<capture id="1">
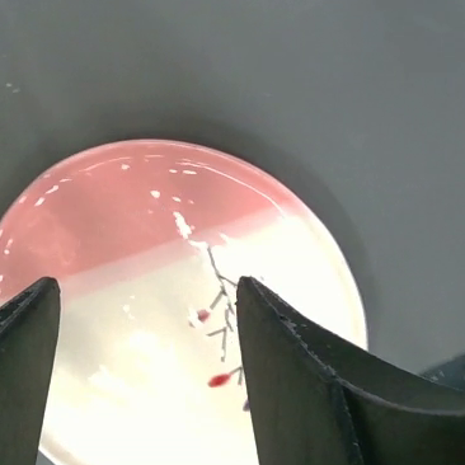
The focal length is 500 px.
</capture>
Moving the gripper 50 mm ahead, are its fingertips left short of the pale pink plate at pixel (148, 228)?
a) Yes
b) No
a

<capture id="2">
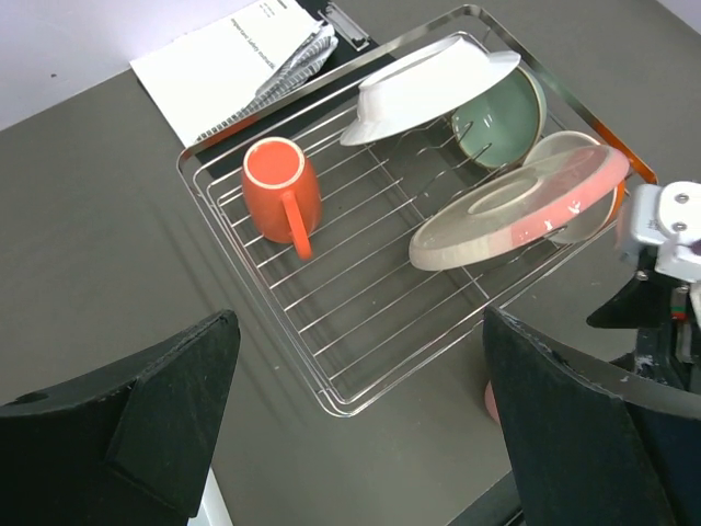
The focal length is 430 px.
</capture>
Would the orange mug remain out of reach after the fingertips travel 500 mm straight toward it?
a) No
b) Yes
a

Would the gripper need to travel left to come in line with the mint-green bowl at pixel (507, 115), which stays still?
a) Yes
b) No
b

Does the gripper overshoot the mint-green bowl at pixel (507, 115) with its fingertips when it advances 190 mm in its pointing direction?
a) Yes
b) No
b

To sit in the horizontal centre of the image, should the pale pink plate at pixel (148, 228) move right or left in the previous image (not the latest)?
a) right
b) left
a

